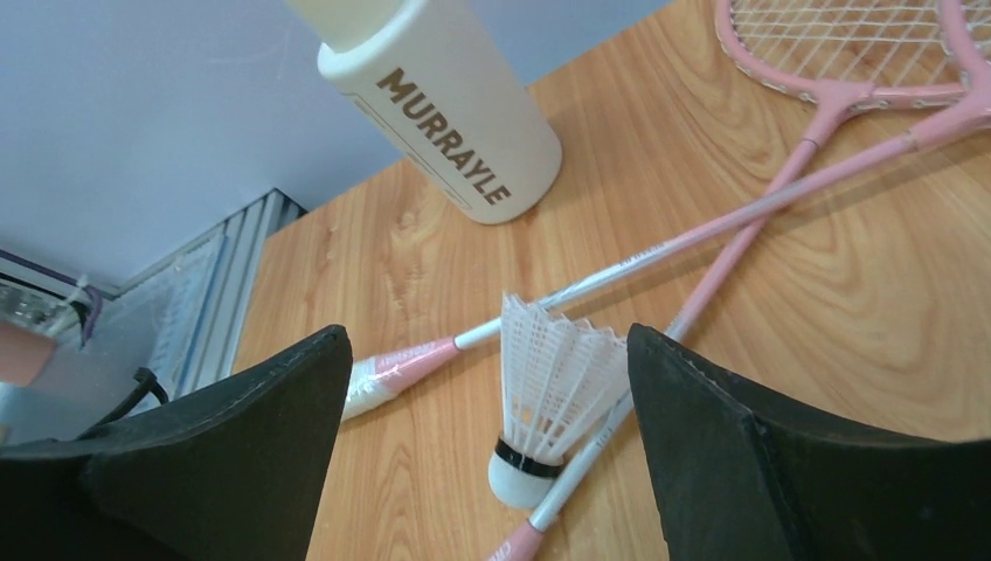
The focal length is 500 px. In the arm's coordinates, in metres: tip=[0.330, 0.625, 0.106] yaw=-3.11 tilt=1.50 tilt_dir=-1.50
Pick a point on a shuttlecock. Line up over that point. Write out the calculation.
Shuttlecock: at (566, 380)
Where the gripper would land: (527, 383)
Gap right in the picture ~ 0.013 m
Gap up in the picture ~ -0.001 m
Picture right, in the arm's axes = (cos(yaw), sin(yaw)) = (cos(-3.11), sin(-3.11)) = (-1.000, -0.032)
Picture up, in the arm's axes = (-sin(yaw), cos(yaw)) = (0.032, -1.000)
Move = gap right * picture right + gap up * picture up = 0.013 * (-1.000, -0.032) + (-0.001) * (0.032, -1.000) = (-0.013, 0.001) m
New position = tip + move = (0.330, 0.625) + (-0.013, 0.001) = (0.317, 0.626) m
Distance to move = sqrt((-0.013)**2 + 0.001**2) = 0.013 m
Lined up to begin with (within 0.02 m)? 0.013 < 0.02, so yes
